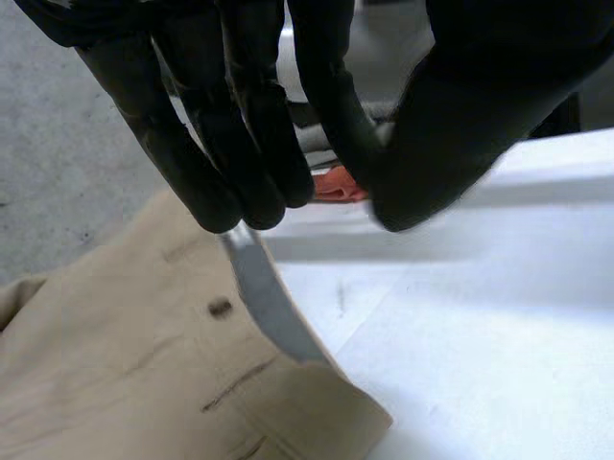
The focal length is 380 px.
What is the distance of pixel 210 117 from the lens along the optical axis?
0.396ft

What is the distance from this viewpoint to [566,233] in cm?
29.6

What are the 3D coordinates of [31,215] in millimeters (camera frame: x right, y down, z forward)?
(-430, -28, 579)

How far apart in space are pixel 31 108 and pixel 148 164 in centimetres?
19.5

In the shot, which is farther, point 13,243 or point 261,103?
point 13,243

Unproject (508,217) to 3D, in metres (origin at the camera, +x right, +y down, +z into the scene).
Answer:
(0.190, -0.015, 0.354)

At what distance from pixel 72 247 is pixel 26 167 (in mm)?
141

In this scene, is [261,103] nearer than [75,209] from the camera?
Yes

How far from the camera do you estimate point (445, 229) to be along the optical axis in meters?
0.37

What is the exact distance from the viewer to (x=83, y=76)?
0.63 meters

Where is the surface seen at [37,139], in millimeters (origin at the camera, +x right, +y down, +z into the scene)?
(-424, -148, 587)

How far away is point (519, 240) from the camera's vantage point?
0.31 metres

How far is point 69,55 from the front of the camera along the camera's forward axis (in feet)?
2.03

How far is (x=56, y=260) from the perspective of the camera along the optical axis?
1.979 ft

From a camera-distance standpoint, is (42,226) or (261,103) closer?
(261,103)

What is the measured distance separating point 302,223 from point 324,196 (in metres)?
0.07

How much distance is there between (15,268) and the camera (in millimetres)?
566

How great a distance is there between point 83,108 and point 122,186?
141 mm

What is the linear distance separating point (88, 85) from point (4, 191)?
0.725 feet

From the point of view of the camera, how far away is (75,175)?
24.56 inches

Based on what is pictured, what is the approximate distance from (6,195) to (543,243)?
2.270 feet
